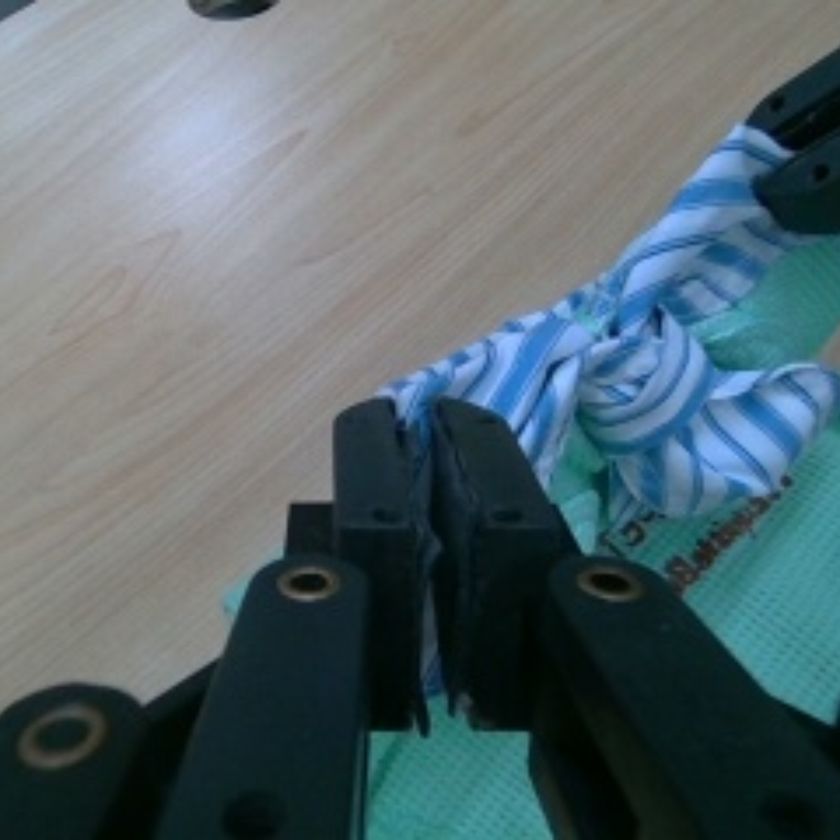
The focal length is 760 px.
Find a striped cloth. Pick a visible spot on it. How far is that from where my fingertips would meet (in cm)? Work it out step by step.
Where the fingertips would meet: pixel (404, 433), depth: about 11.2 cm
Striped cloth: pixel (596, 369), depth: about 12.9 cm
Forward = object depth - fingertip depth = 12.9 - 11.2 = 1.7 cm
Right of the fingertips: about 3.4 cm
Down from the fingertips: about -1.1 cm
Distance = sqrt(forward^2 + right^2 + down^2) = sqrt(1.7^2 + 3.4^2 + (-1.1)^2) = 4.0 cm
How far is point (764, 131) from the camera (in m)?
0.144
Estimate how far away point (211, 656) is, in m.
0.198
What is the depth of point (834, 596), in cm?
18.9
